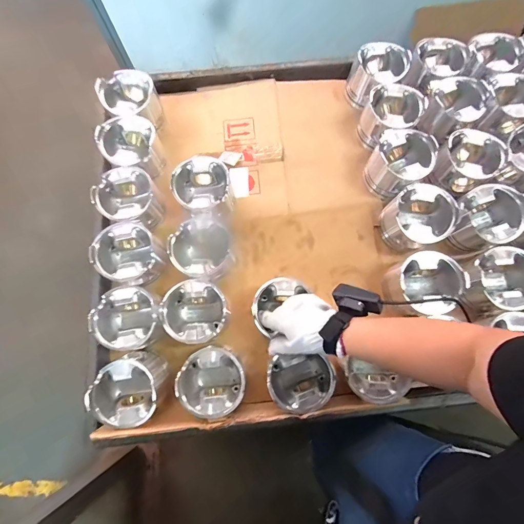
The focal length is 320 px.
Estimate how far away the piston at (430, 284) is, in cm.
59.3
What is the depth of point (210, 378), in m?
0.525
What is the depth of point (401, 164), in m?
0.608
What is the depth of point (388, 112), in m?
0.634
